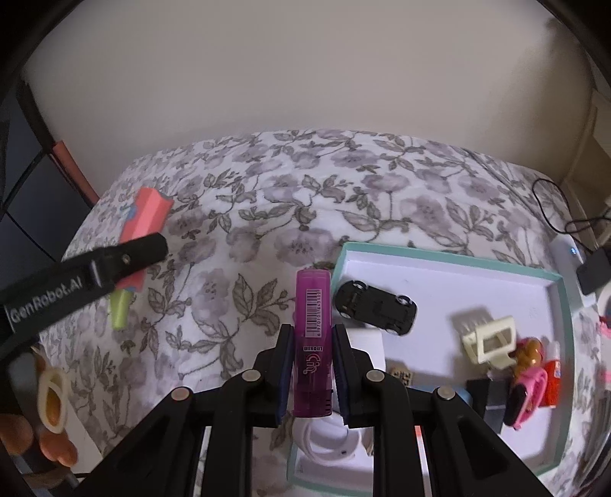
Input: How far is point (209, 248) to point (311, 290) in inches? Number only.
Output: 9.2
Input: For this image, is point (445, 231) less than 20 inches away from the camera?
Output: Yes.
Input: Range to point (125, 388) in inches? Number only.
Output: 8.4
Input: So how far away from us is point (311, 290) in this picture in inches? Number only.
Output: 5.0
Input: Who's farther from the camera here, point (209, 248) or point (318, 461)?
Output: point (209, 248)
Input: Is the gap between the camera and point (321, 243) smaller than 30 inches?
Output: Yes.
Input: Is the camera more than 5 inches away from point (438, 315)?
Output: Yes.
